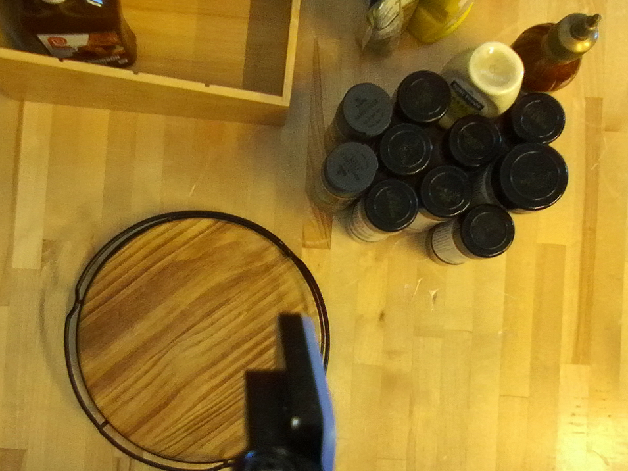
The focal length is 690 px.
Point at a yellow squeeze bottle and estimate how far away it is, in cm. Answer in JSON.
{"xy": [436, 23], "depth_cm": 63.2}
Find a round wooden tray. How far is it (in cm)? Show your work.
Location: (191, 282)
Endpoints: (96, 425), (279, 240)
Apparent size = sqrt((279 - 96)^2 + (425 - 240)^2) = 260 px
Actual size: about 24.5 cm
Distance = focal length * actual size / apparent size = 690 * 24.5 / 260 = 65.0 cm
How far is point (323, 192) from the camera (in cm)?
60.3
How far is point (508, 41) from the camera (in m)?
0.67
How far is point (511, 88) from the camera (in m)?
0.54
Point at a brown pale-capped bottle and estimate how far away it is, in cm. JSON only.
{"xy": [550, 45], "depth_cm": 53.6}
